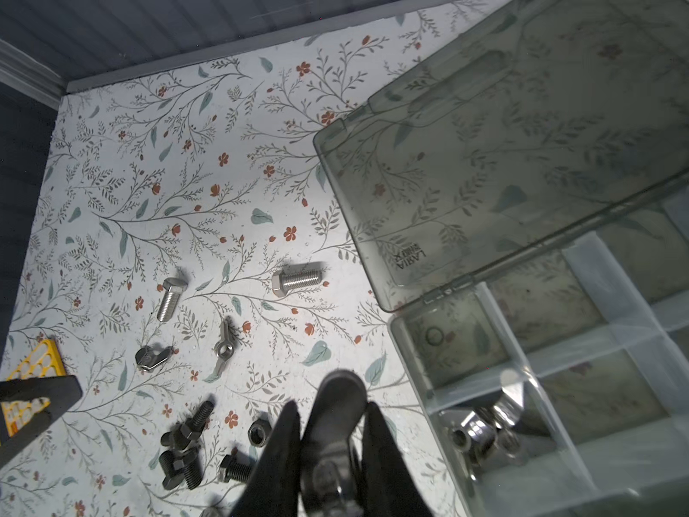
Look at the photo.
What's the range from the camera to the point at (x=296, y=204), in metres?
0.328 m
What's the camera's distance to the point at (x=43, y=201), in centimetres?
47.7 cm
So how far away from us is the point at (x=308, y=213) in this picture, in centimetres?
32.2 cm
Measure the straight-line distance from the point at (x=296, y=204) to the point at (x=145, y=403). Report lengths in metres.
0.297 m
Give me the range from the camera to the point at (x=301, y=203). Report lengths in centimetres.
32.6 cm
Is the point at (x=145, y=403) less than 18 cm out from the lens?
No
